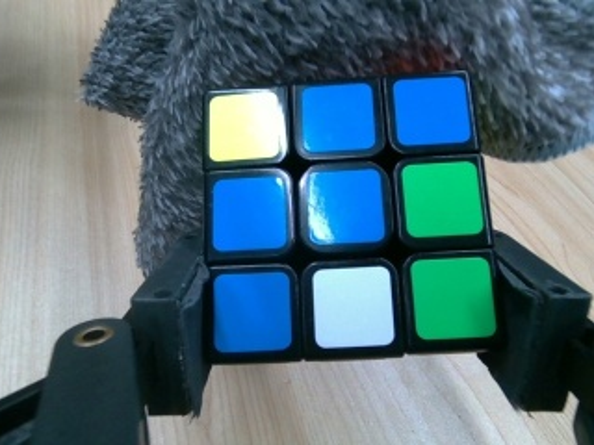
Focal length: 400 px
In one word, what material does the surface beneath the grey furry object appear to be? Wood
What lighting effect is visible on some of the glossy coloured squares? Reflected glare
Estimate, in the real 3D scene, the distance from the spot at x=117, y=50 to the spot at x=518, y=127. 11.9 cm
Which of these is closer to the viewer: the cube located at x=344, y=217 or the cloth located at x=359, y=47? The cube
Judging from the image, how far is the cloth located at x=359, y=47 from the cube located at x=344, y=217? 5.1 cm
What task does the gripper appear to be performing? Holding a puzzle cube
